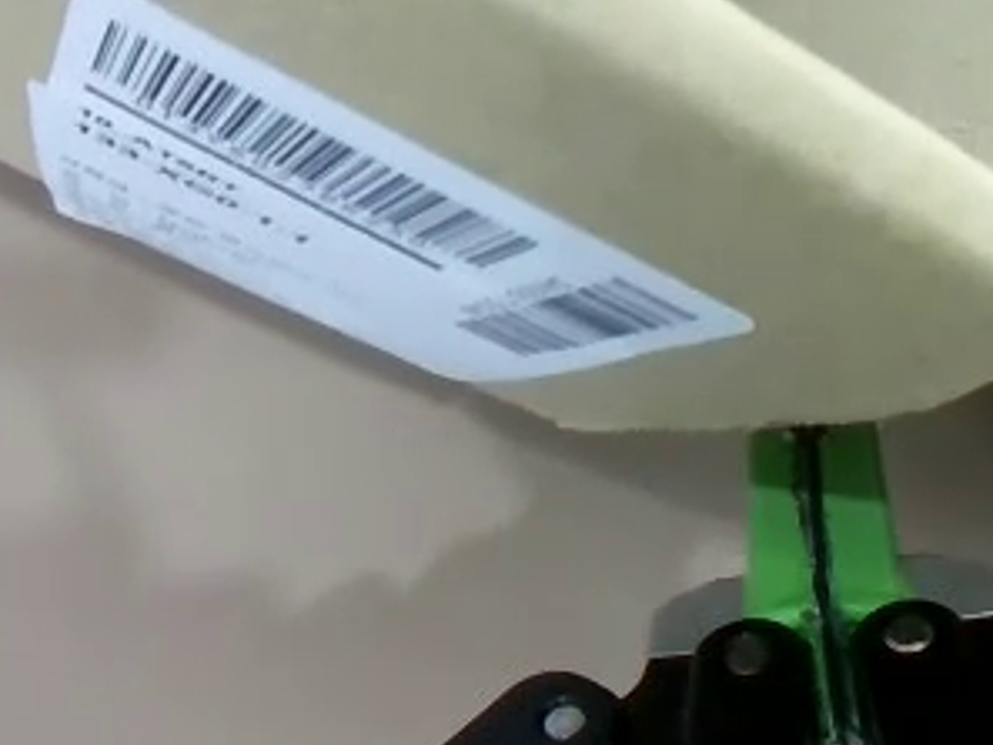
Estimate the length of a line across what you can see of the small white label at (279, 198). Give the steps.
Real span ~ 5.0 cm
Edges: (51, 78), (598, 366)
Span in pixels = sqrt((598 - 51)**2 + (366 - 78)**2) = 618 px
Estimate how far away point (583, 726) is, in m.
0.100
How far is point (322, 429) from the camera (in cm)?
16.3
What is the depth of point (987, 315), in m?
0.071
